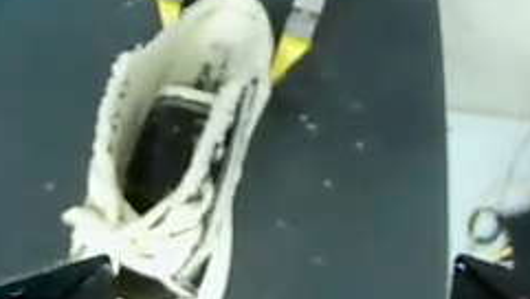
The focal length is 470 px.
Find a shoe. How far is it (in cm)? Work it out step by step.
Pixel: (188, 95)
Endpoints: (97, 125), (242, 160)
Size in the image = √((242 − 97)² + (160 − 125)²) = 149 px
Physical size ≈ 8.1 cm
Depth = focal length × physical size ÷ size in the image = 470 × 8.1 ÷ 149 = 25.6 cm
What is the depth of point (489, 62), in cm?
124.5
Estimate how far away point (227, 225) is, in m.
0.288
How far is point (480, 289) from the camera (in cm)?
8.7
